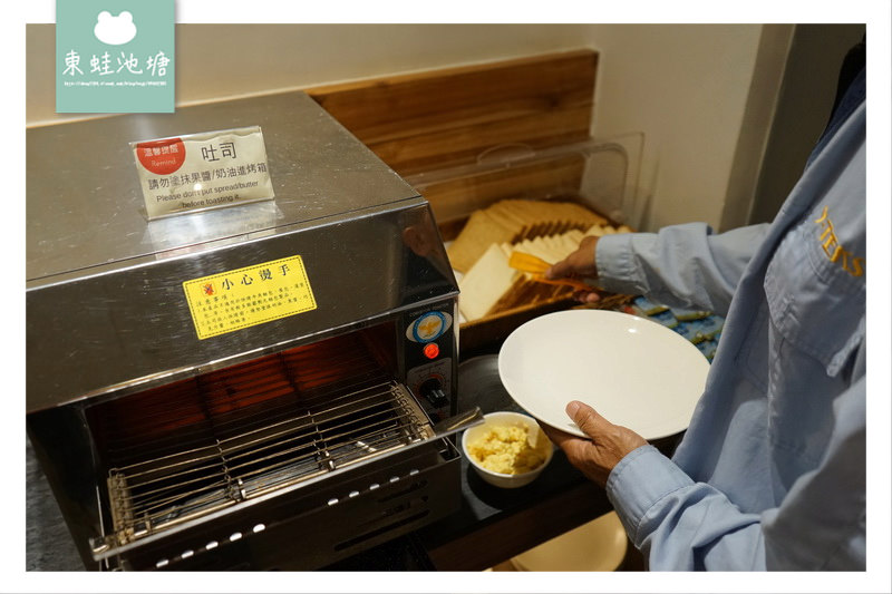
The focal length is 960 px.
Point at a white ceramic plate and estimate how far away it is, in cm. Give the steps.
Position in the image: (603, 370)
Opposite edges: (498, 354), (704, 383)
Span in the image = sqrt((704 - 498)^2 + (383 - 354)^2) = 208 px
Actual span ≈ 23.5 cm
Distance = focal length * actual span / span in the image = 960 * 23.5 / 208 = 108.5 cm
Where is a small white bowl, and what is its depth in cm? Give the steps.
Position in the image: (506, 422)
Opposite edges: (475, 426), (540, 474)
Span in the image = sqrt((540 - 475)^2 + (474 - 426)^2) = 81 px
Actual span ≈ 9.3 cm
Distance = focal length * actual span / span in the image = 960 * 9.3 / 81 = 110.2 cm
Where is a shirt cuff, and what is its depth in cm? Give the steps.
Position in the image: (642, 485)
Opposite edges: (620, 519), (662, 455)
Span in the image = sqrt((662 - 620)^2 + (519 - 455)^2) = 77 px
Actual span ≈ 7.3 cm
Distance = focal length * actual span / span in the image = 960 * 7.3 / 77 = 91.0 cm
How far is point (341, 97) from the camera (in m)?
1.429
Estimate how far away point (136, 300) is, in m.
0.855
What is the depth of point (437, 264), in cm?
95.3
